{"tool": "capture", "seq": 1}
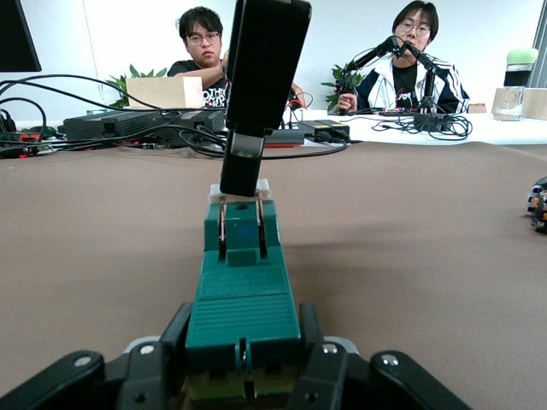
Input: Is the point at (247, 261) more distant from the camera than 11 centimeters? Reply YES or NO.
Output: YES
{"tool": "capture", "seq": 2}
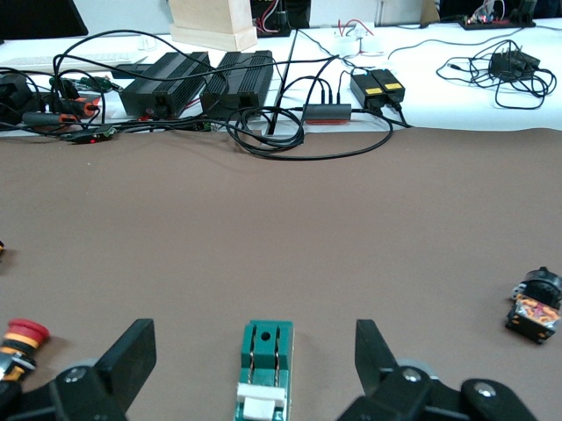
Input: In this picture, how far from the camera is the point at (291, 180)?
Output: about 53.7 centimeters
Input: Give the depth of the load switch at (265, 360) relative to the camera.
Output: about 29.1 centimeters
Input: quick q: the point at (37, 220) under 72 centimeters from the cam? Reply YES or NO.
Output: YES
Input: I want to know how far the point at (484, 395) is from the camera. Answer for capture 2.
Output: about 9.5 centimeters
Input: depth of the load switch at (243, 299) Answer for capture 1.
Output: about 14.3 centimeters
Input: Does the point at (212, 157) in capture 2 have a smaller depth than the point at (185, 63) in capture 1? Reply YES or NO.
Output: YES
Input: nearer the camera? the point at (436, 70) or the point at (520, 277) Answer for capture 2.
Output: the point at (520, 277)
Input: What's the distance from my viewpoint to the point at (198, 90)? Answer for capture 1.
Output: about 112.6 centimeters
